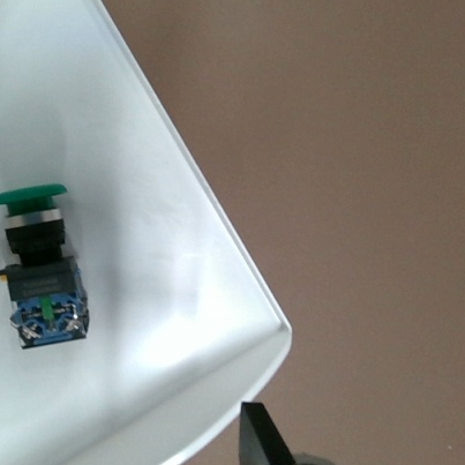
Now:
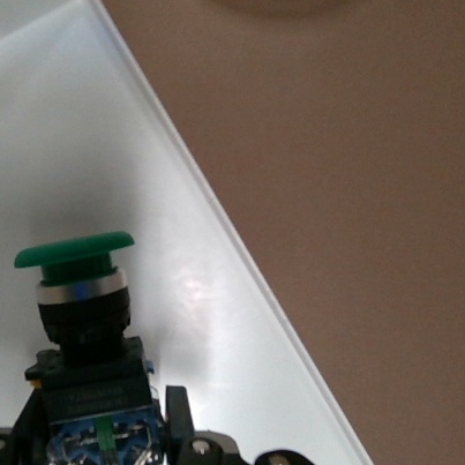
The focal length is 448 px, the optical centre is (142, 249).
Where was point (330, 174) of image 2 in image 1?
[270, 98]
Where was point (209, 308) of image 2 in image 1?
[158, 195]
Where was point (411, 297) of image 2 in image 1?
[337, 201]
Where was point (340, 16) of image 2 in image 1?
out of view
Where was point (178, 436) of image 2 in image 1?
on the gripper
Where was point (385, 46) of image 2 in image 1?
out of view
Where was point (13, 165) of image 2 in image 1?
[1, 81]
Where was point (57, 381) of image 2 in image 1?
moved
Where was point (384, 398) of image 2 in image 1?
[313, 285]
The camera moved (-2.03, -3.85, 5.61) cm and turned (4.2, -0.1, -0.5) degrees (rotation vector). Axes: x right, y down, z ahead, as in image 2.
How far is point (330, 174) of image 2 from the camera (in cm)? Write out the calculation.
Match in image 1: (270, 98)
Lens distortion: small
Without the rotation = (270, 98) rotated by (-4.2, 0.1, 0.5) degrees = (269, 135)
Shift in x = 269 − 330 = -61 px
Pixels from centre = 269 − 142 = 127 px
Depth = (focal length × move right − pixels from centre × move ahead) ÷ shift = (448 × (-2.03) − 127 × 5.61) ÷ (-61) = (-909.44 − 712.47) ÷ (-61) = -1621.91 ÷ (-61) = 26.6 cm
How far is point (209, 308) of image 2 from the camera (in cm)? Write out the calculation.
Match in image 1: (158, 195)
Lens distortion: small
Without the rotation = (158, 195) rotated by (-4.2, 0.1, 0.5) degrees = (159, 228)
Shift in y = 228 − 308 = -80 px
Pixels from centre = 228 − 249 = -21 px
Depth = (focal length × move down − pixels from centre × move ahead) ÷ shift = (448 × (-3.85) − (-21) × 5.61) ÷ (-80) = (-1724.8 − (-117.81)) ÷ (-80) = -1606.99 ÷ (-80) = 20.1 cm
